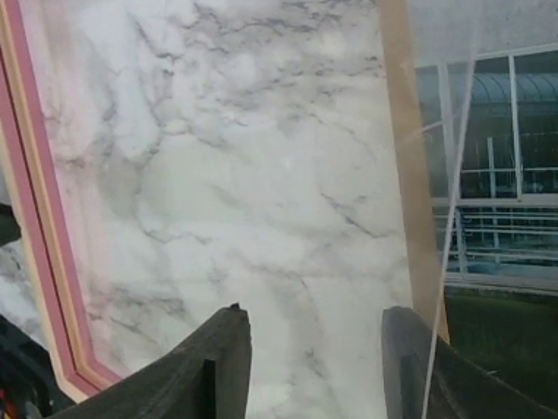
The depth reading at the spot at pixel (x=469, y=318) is 167 millimeters.
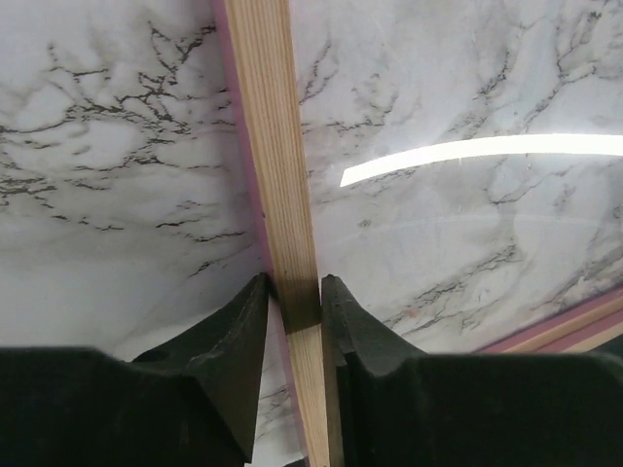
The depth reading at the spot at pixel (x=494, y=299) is 226 millimeters.
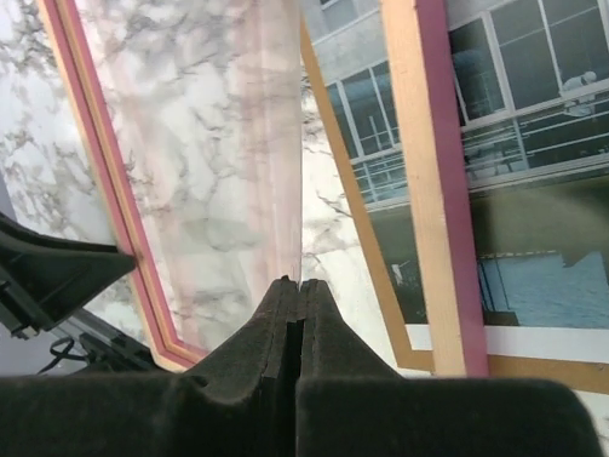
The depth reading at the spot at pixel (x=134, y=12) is 324 millimeters.
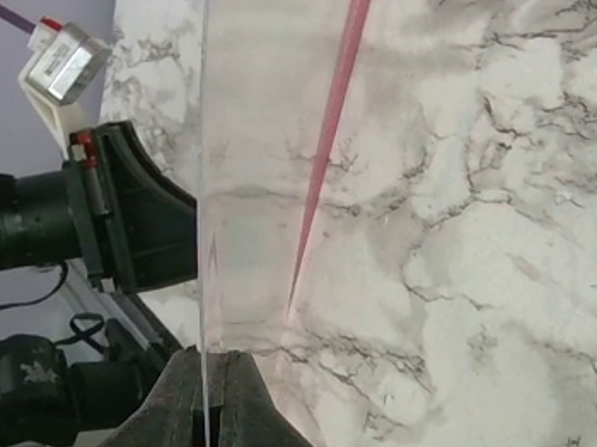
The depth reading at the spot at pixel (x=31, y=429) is 521 millimeters.
